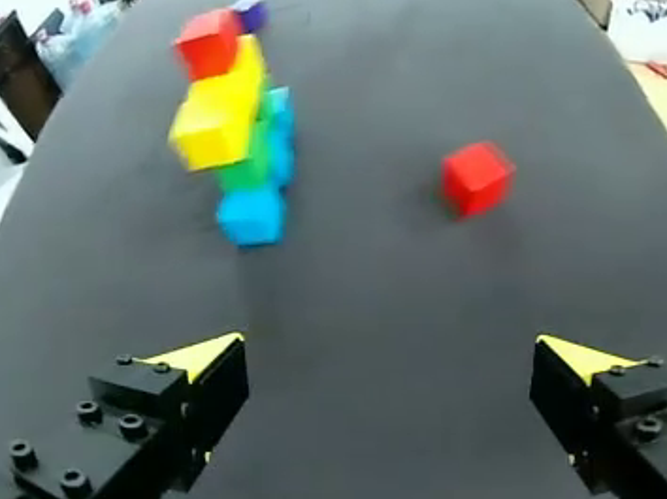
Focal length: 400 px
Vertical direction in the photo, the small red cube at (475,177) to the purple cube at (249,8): up.
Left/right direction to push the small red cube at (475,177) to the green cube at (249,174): left.
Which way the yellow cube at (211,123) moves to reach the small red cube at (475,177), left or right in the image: right.
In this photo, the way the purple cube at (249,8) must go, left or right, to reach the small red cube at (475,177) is right.
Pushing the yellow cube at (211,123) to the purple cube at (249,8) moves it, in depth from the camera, farther
